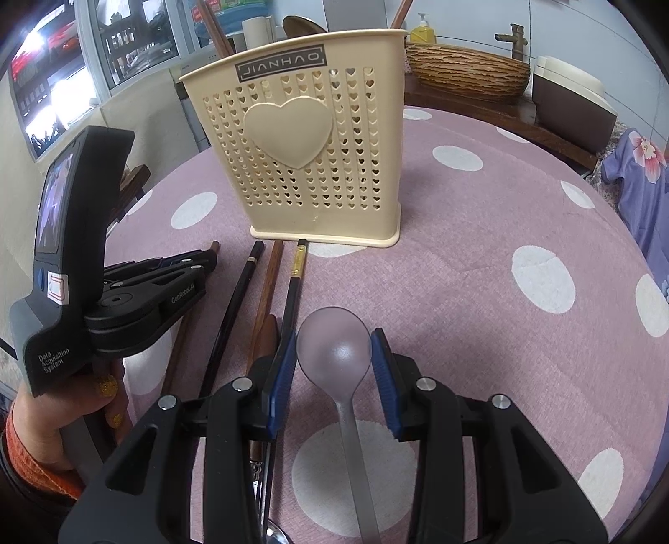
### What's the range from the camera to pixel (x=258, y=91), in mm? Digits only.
115

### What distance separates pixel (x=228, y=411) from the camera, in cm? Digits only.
6.3

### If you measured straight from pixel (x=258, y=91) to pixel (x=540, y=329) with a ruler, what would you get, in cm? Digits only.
23.6

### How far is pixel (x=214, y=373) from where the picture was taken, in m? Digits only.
0.147

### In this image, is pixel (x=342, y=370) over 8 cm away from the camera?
Yes.

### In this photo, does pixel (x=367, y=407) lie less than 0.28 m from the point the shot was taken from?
Yes.

